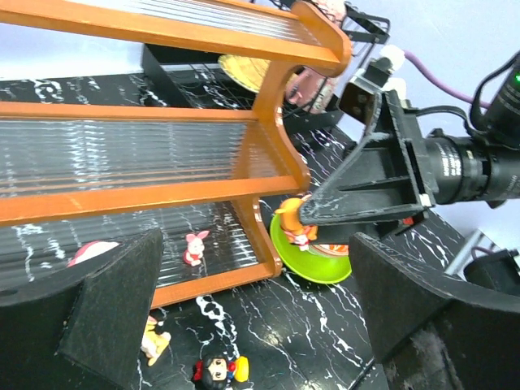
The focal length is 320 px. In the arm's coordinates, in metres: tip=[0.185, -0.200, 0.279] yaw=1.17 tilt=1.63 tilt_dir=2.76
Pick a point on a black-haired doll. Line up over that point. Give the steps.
Black-haired doll: at (215, 370)
Spot straight below the gripper: (174, 383)
Offset right in the picture ≈ 0.037 m
Offset up in the picture ≈ 0.009 m
Picture right, in the arm's axes = (cos(yaw), sin(yaw)) = (cos(1.17), sin(1.17)) = (0.390, 0.921)
Picture up, in the arm's axes = (-sin(yaw), cos(yaw)) = (-0.921, 0.390)
Move = offset right × picture right + offset up × picture up = 0.037 × (0.390, 0.921) + 0.009 × (-0.921, 0.390) = (0.006, 0.038) m
Target = tip + move = (0.185, -0.200) + (0.006, 0.038) = (0.191, -0.162) m
Length of the move = √(0.006² + 0.038²) = 0.038 m
Lined up to begin with (within 0.02 m)? 0.038 ≥ 0.02, so no
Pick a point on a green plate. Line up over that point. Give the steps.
Green plate: at (313, 266)
Spot straight below the gripper: (174, 383)
Offset right in the picture ≈ 0.178 m
Offset up in the picture ≈ 0.175 m
Picture right, in the arm's axes = (cos(yaw), sin(yaw)) = (cos(1.17), sin(1.17)) = (0.390, 0.921)
Picture up, in the arm's axes = (-sin(yaw), cos(yaw)) = (-0.921, 0.390)
Move = offset right × picture right + offset up × picture up = 0.178 × (0.390, 0.921) + 0.175 × (-0.921, 0.390) = (-0.092, 0.232) m
Target = tip + move = (0.185, -0.200) + (-0.092, 0.232) = (0.093, 0.032) m
Length of the move = √((-0.092)² + 0.232²) = 0.250 m
Lined up to begin with (within 0.02 m)? 0.250 ≥ 0.02, so no
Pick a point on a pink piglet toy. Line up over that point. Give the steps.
Pink piglet toy: at (193, 248)
Spot straight below the gripper: (174, 383)
Offset right in the picture ≈ -0.010 m, after correcting for the viewing angle (in raw pixels, the point is right of the landing spot)
Offset up in the picture ≈ 0.135 m
Picture right, in the arm's axes = (cos(yaw), sin(yaw)) = (cos(1.17), sin(1.17)) = (0.390, 0.921)
Picture up, in the arm's axes = (-sin(yaw), cos(yaw)) = (-0.921, 0.390)
Move = offset right × picture right + offset up × picture up = -0.010 × (0.390, 0.921) + 0.135 × (-0.921, 0.390) = (-0.128, 0.043) m
Target = tip + move = (0.185, -0.200) + (-0.128, 0.043) = (0.057, -0.157) m
Length of the move = √((-0.128)² + 0.043²) = 0.135 m
Lined up to begin with (within 0.02 m)? 0.135 ≥ 0.02, so no
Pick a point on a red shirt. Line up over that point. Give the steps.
Red shirt: at (296, 225)
Spot straight below the gripper: (174, 383)
Offset right in the picture ≈ 0.046 m
Offset up in the picture ≈ 0.056 m
Picture right, in the arm's axes = (cos(yaw), sin(yaw)) = (cos(1.17), sin(1.17)) = (0.390, 0.921)
Picture up, in the arm's axes = (-sin(yaw), cos(yaw)) = (-0.921, 0.390)
Move = offset right × picture right + offset up × picture up = 0.046 × (0.390, 0.921) + 0.056 × (-0.921, 0.390) = (-0.034, 0.064) m
Target = tip + move = (0.185, -0.200) + (-0.034, 0.064) = (0.151, -0.136) m
Length of the move = √((-0.034)² + 0.064²) = 0.072 m
Lined up to begin with (within 0.02 m)? 0.072 ≥ 0.02, so no
